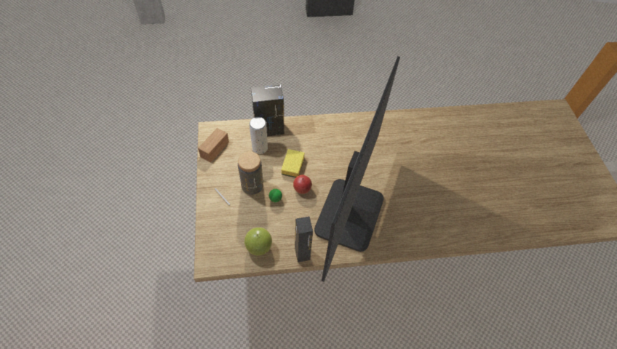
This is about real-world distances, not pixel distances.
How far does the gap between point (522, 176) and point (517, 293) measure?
0.873 meters

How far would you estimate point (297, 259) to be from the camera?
1.240 m

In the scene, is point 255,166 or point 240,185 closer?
point 255,166

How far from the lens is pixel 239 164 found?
125.6 cm

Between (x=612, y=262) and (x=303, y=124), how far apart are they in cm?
177.7

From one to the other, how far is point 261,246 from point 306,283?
2.974 ft

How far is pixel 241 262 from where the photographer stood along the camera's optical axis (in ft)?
4.070

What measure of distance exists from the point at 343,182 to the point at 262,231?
1.070 ft

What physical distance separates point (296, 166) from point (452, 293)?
1.134 m

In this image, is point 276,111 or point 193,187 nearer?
point 276,111

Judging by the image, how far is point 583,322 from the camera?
199.2 cm

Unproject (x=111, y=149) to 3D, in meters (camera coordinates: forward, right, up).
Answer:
(2.431, -1.107, 0.141)

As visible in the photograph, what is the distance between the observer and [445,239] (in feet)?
4.283

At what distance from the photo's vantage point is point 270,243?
1221mm

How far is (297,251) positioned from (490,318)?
1264mm

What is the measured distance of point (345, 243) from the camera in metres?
1.274

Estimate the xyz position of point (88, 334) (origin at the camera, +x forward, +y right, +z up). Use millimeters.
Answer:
(1878, -957, -697)

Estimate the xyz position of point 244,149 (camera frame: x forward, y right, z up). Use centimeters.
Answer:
(146.4, -21.8, 8.5)

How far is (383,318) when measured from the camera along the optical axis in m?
1.966

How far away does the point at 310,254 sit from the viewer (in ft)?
3.983

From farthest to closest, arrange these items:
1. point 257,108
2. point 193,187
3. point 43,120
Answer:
1. point 43,120
2. point 193,187
3. point 257,108

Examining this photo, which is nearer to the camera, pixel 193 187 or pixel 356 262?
pixel 356 262

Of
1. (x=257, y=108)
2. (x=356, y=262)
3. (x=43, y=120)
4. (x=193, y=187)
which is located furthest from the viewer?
(x=43, y=120)
